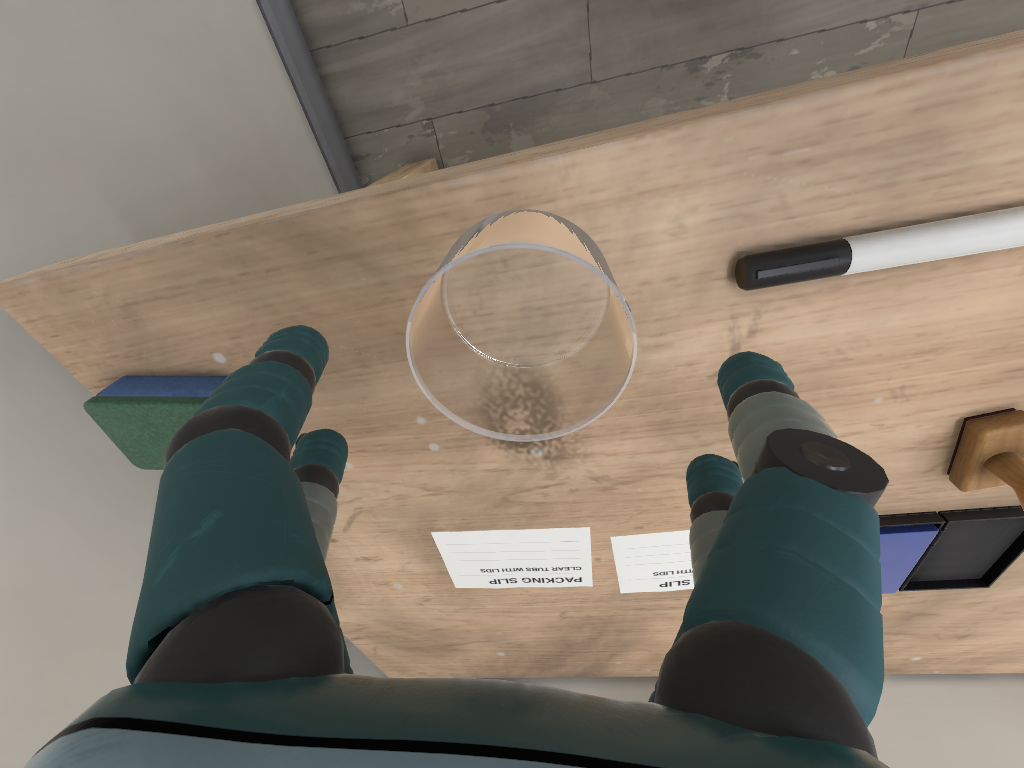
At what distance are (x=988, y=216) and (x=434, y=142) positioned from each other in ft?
3.02

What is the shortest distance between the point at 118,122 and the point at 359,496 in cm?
49.5

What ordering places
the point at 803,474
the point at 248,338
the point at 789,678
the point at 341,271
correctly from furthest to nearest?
the point at 248,338, the point at 341,271, the point at 803,474, the point at 789,678

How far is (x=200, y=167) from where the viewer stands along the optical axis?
530 mm

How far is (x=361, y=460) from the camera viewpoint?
1.050 feet

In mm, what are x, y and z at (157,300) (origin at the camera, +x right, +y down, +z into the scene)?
(-218, -51, 243)

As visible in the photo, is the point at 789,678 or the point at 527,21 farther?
the point at 527,21

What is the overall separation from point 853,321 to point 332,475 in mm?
277

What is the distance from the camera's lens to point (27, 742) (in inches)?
12.12

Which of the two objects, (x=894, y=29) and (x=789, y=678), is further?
(x=894, y=29)

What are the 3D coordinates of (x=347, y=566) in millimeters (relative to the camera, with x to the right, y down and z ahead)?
(-175, 194, 422)

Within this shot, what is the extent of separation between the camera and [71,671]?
1.109 feet

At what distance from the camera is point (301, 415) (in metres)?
0.09

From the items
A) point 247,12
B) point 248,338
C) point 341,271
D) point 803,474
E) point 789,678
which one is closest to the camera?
point 789,678

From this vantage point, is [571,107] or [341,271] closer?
[341,271]

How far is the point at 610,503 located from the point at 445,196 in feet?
0.87

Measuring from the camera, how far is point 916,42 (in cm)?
73.8

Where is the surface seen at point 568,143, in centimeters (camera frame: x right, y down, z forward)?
(2.9, -12.3, 20.3)

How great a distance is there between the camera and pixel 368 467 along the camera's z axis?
32.5 cm

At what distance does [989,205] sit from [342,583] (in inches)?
22.74

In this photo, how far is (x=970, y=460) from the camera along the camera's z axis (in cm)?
26.3

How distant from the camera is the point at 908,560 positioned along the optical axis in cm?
33.4

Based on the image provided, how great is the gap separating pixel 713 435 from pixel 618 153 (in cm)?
19.8
